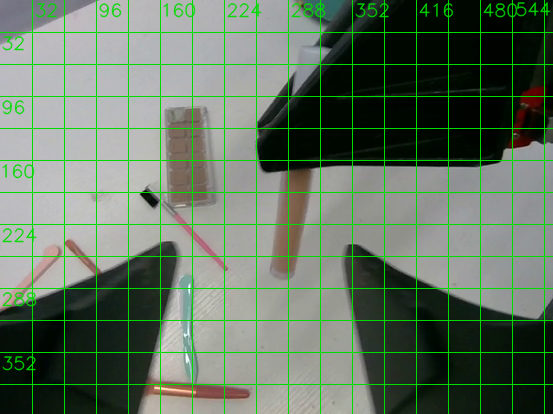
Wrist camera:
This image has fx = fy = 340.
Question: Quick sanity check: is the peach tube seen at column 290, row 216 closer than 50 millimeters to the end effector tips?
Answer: Yes.

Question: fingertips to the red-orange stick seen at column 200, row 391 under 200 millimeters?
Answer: No.

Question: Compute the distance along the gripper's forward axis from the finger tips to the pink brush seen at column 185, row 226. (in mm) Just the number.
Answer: 143

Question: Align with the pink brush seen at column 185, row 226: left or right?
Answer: left

